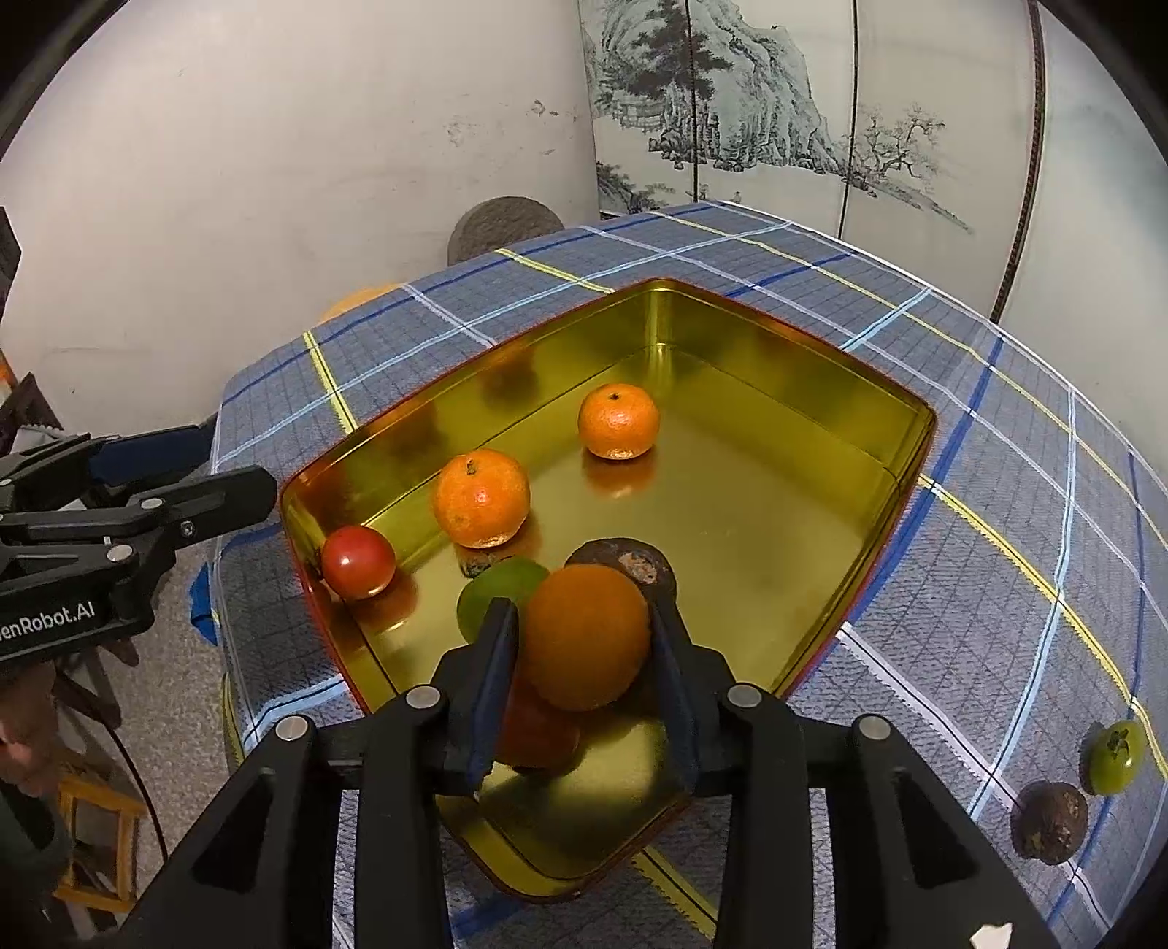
Q: Does the round orange seen at (480, 489) span less than 6 cm in width? Answer yes or no.
A: yes
Q: Express, in the camera's frame, the shift needed to bring the round orange seen at (480, 489) to the location of the green fruit seen at (512, 578): left/right, up/down, forward/back. (in centimetres)
A: 1.6 cm to the right, 2.8 cm down, 2.8 cm back
Q: To move the dark brown fruit seen at (626, 555) onto the spot where the green fruit seen at (512, 578) is, which way and how far in camera left/right, up/down and forward/back? (in centimetres)
A: 3.7 cm to the left, 0.6 cm down, 1.3 cm back
